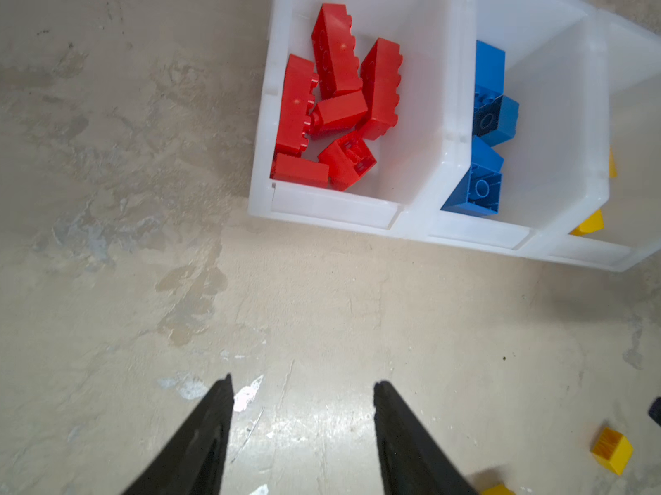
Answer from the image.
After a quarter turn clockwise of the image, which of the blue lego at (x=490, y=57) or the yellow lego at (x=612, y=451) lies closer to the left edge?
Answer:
the yellow lego
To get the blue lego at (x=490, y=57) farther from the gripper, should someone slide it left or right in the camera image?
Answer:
right
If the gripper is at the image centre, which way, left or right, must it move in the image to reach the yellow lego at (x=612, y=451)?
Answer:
right
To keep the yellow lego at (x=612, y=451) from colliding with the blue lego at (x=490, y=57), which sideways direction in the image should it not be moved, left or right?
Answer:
left
